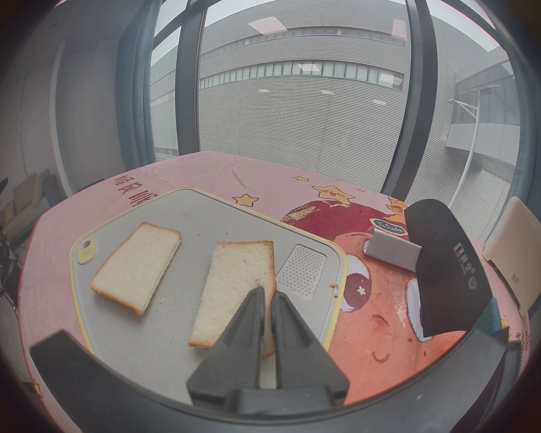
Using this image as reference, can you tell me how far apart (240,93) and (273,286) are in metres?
1.109

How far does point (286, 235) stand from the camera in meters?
0.154

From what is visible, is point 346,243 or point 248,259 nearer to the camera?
point 248,259

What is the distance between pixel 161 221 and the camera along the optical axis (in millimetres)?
150

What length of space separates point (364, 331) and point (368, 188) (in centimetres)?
79.3

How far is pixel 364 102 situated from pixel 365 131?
14.5 centimetres

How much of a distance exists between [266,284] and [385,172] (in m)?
0.816

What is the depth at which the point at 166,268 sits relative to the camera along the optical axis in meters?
0.097

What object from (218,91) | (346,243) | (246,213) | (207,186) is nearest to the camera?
(346,243)

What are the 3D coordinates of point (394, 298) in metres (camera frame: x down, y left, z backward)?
(0.072, -0.109, -0.098)

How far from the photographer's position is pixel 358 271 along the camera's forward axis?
0.123 metres

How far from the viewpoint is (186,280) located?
0.320 ft

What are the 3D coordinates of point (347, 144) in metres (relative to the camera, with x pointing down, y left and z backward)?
(-0.361, -0.385, -0.654)

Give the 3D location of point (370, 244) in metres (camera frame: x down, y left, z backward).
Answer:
(0.030, -0.104, -0.136)

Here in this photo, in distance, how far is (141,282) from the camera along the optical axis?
0.075m

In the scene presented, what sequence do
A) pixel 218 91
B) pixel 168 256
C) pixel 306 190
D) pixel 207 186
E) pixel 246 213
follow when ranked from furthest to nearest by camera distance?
pixel 218 91 → pixel 306 190 → pixel 207 186 → pixel 246 213 → pixel 168 256

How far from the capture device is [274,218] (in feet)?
0.600

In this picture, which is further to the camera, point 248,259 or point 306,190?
point 306,190

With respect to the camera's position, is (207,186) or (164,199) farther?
(207,186)

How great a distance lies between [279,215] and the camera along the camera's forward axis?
0.191 m

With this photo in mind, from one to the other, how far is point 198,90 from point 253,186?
1301 mm

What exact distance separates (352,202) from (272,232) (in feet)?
0.587

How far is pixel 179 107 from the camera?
87.4cm
